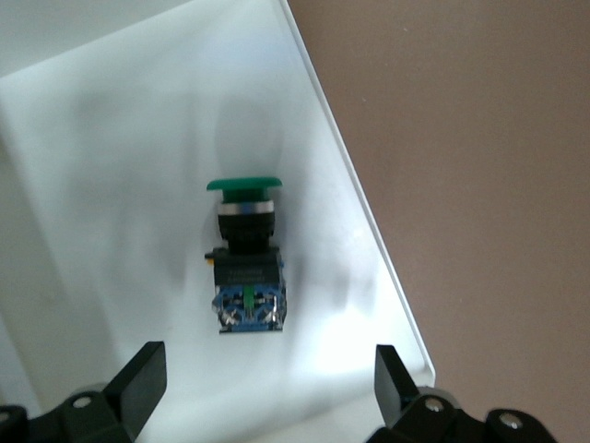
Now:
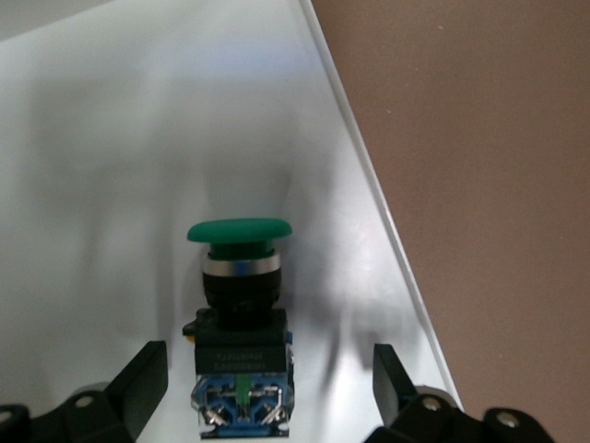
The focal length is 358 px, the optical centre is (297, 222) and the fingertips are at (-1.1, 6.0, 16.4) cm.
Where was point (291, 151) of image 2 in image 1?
[281, 129]
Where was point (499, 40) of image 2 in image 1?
[453, 39]
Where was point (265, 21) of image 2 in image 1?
[258, 32]
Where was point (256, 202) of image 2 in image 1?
[256, 167]
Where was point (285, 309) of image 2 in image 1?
[279, 247]
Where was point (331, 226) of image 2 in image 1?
[313, 185]
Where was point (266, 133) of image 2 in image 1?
[261, 115]
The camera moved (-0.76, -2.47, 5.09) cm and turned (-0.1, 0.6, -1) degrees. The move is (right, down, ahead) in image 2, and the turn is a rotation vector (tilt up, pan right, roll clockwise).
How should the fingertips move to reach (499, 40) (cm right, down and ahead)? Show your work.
In image 1: (453, 39)
Lens distortion: small
With the camera's turn undone = (453, 39) rotated by (0.1, -0.6, 1) degrees = (452, 42)
Disparity in x = 452 - 499 = -47 px
Pixels from centre = 452 - 297 = 155 px
Depth = (focal length * move right - pixels from centre * move ahead) / disparity = (358 * (-0.76) - 155 * 5.09) / (-47) = (-272.08 - 788.95) / (-47) = -1061.03 / (-47) = 22.6 cm
Right of the camera ~ 12.9 cm
Down from the camera ~ -11.7 cm
From the fingertips = (right, down, depth) - fingertips = (12.9, -11.7, 22.6) - (-1.1, 6.0, 16.4) = (14.0, -17.7, 6.2) cm
Between the fingers? no
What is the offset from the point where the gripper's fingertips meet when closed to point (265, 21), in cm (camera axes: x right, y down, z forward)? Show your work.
In image 1: (258, 32)
Lens distortion: small
With the camera's turn undone = (258, 32) rotated by (0.1, -0.6, 1) degrees = (258, 30)
Disparity in y = 30 - 21 = 9 px, too small to triangulate
Depth ~ 16.3 cm
Right of the camera ~ -1.4 cm
Down from the camera ~ -9.3 cm
From the fingertips = (right, down, depth) - fingertips = (-1.4, -9.3, 16.3) - (-1.1, 6.0, 16.4) = (-0.3, -15.3, -0.1) cm
Between the fingers? no
